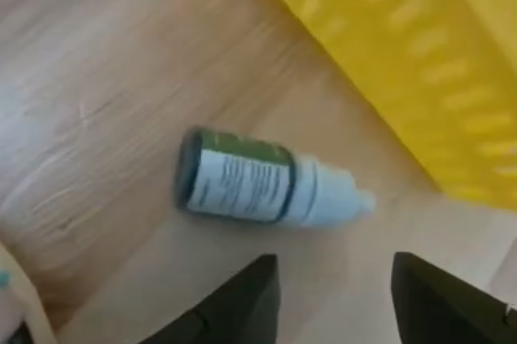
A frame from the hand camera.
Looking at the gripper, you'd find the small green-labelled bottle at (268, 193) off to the left in this shot.
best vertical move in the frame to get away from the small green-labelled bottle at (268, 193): down
